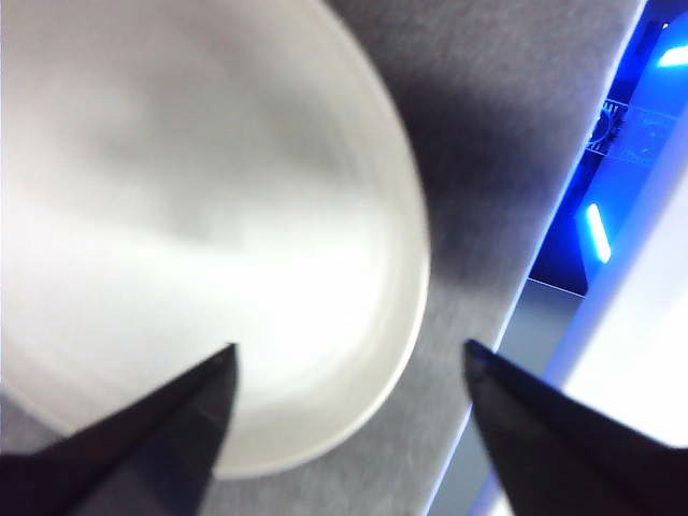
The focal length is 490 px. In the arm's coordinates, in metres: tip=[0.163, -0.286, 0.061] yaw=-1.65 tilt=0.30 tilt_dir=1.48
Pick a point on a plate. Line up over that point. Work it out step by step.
Plate: pixel (211, 187)
Spot straight below the gripper: (386, 317)
Error right in the image ≈ -0.060 m
Error up in the image ≈ 0.037 m
Image right, in the arm's axes = (cos(yaw), sin(yaw)) = (cos(-1.65), sin(-1.65)) = (-0.079, -0.997)
Image up, in the arm's axes = (-sin(yaw), cos(yaw)) = (0.997, -0.079)
Move = error right × image right + error up × image up = -0.060 × (-0.079, -0.997) + 0.037 × (0.997, -0.079) = (0.042, 0.057) m
Goal = tip + move = (0.163, -0.286) + (0.042, 0.057) = (0.205, -0.229) m
Distance to move = √(0.042² + 0.057²) = 0.071 m
Lined up to begin with (within 0.02 m)? 0.071 ≥ 0.02, so no
